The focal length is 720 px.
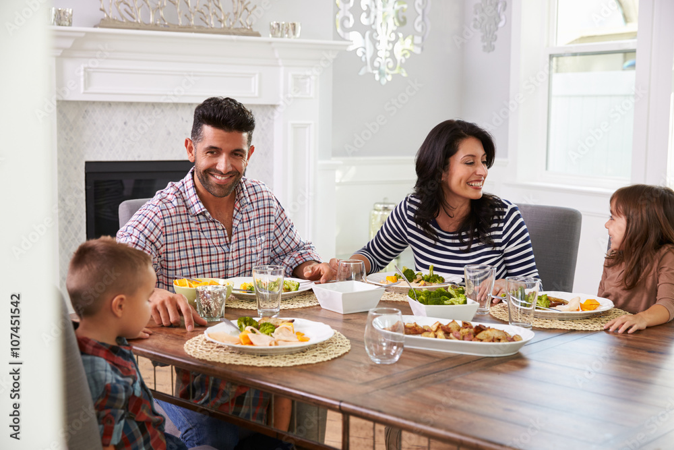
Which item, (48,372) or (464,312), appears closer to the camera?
(48,372)

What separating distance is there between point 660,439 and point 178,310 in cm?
107

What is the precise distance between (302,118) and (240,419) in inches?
125

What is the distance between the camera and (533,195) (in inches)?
189

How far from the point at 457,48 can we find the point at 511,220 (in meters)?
3.34

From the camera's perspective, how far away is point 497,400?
1.18 m

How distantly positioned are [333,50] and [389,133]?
972 mm

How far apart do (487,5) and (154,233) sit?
12.4ft

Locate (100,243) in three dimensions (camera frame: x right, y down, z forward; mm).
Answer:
(-418, 33, 1266)

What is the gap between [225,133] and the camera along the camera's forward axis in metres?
2.20

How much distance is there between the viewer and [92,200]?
3.94 metres

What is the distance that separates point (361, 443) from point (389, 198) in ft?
13.3

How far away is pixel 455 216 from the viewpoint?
7.96ft

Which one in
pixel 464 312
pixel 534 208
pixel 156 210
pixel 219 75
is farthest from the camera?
pixel 219 75

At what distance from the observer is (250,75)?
4184 millimetres

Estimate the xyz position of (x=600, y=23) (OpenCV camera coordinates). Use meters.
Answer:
(1.66, -1.26, 4.50)

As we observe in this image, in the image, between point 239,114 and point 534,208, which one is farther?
point 534,208

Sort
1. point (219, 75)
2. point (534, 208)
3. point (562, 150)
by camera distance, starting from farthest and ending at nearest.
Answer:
point (562, 150)
point (219, 75)
point (534, 208)

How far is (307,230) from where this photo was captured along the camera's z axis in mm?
4438

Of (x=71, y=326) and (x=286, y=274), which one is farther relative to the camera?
(x=286, y=274)

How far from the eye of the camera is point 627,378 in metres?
1.32

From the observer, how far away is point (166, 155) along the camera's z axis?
409 cm

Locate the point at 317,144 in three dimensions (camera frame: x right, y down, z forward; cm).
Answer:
(-12, -50, 445)
